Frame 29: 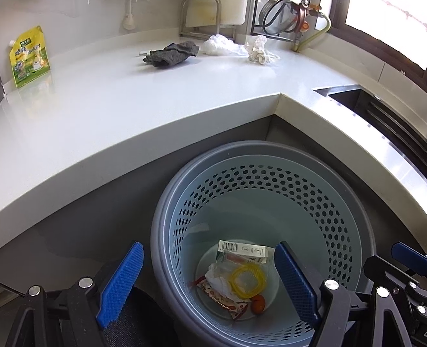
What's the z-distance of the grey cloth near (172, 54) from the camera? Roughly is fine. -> Roughly 274 millimetres.
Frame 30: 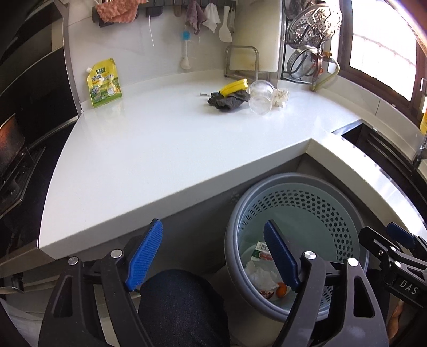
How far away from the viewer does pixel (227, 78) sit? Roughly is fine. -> I'd say 656 millimetres.
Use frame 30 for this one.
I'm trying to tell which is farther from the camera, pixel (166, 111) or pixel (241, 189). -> Pixel (166, 111) sits farther back.
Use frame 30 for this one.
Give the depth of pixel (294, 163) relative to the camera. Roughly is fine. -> 325 millimetres, roughly.
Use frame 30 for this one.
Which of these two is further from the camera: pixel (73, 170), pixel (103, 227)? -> Probably pixel (73, 170).
